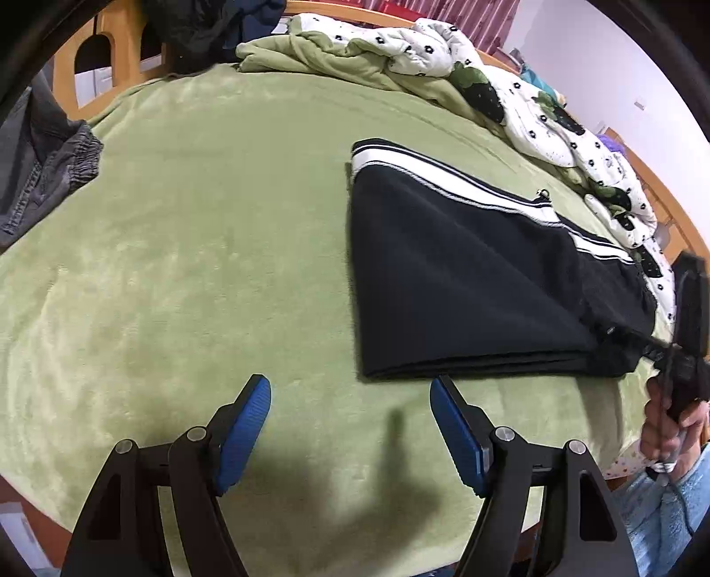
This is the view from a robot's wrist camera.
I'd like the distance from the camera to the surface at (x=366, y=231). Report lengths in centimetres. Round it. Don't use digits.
nineteen centimetres
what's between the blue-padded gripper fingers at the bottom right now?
Nothing, they're empty
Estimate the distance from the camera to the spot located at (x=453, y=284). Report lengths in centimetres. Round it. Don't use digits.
seventeen centimetres
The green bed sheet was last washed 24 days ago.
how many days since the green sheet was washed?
24 days
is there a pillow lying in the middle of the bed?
No, there is no pillow in the middle of the bed.
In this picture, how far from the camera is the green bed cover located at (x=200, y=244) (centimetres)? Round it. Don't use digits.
seventeen centimetres
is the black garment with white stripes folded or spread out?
It is folded.
